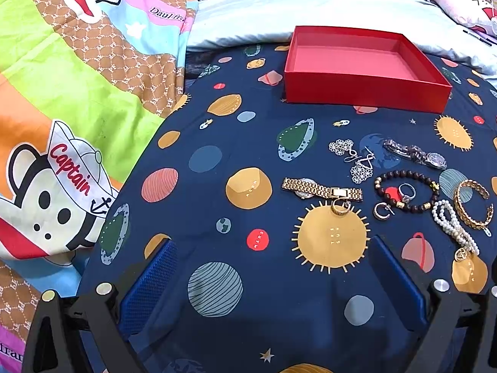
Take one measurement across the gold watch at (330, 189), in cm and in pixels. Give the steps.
True size ~ 7.8 cm
Edge pixels: (281, 186), (361, 191)
Apparent size = sqrt((361 - 281)**2 + (191 - 186)**2) = 80 px
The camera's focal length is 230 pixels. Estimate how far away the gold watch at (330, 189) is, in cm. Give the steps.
Depth = focal length * true size / apparent size = 230 * 7.8 / 80 = 22.4 cm
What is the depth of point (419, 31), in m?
0.461
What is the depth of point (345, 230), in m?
0.192
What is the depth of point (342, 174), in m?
0.231
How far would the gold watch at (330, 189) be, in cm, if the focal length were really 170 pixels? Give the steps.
Depth = focal length * true size / apparent size = 170 * 7.8 / 80 = 16.6 cm
